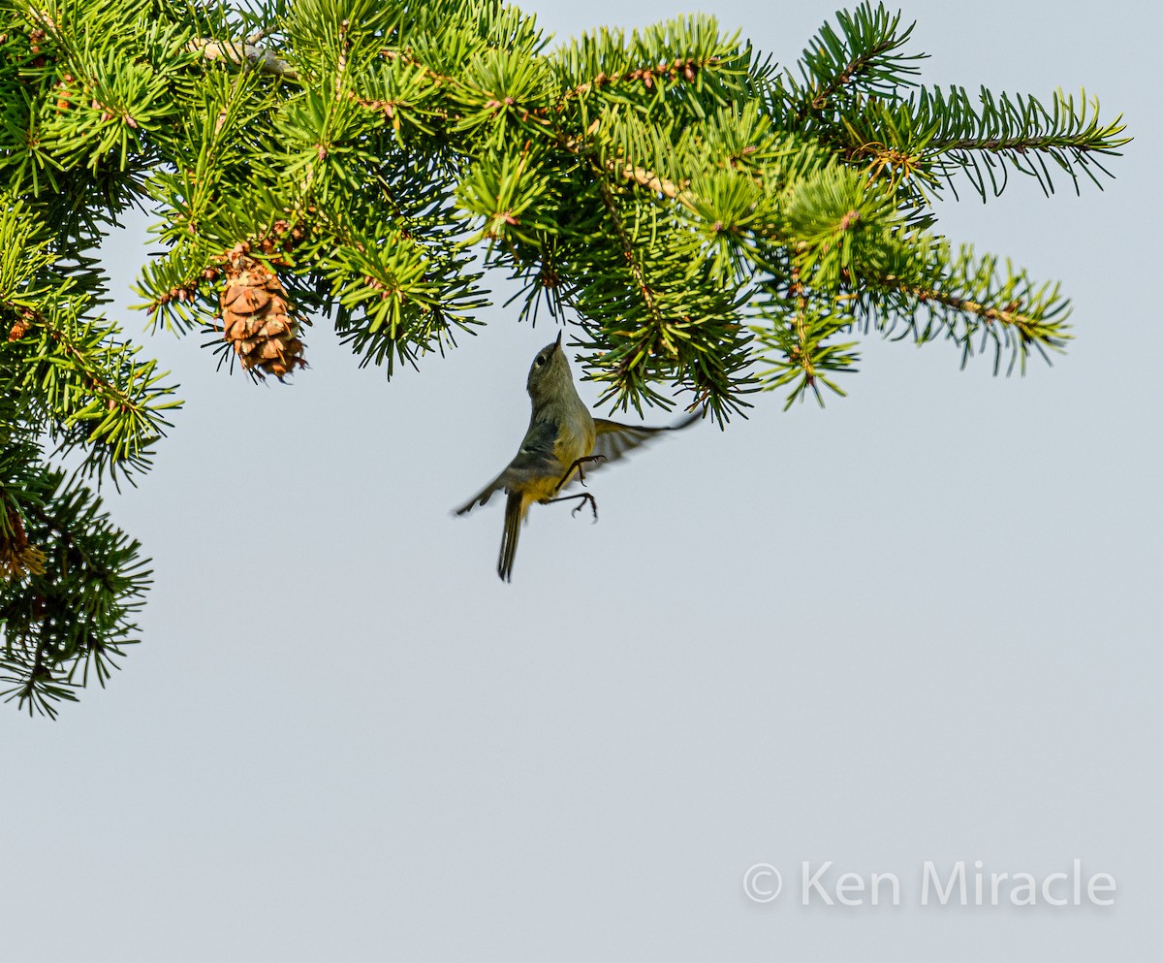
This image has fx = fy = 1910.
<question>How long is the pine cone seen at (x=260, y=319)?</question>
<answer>4.6 cm</answer>
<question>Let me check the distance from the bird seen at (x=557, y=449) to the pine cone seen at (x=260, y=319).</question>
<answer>18.4 cm</answer>
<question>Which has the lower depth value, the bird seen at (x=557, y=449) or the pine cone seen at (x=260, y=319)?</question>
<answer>the pine cone</answer>
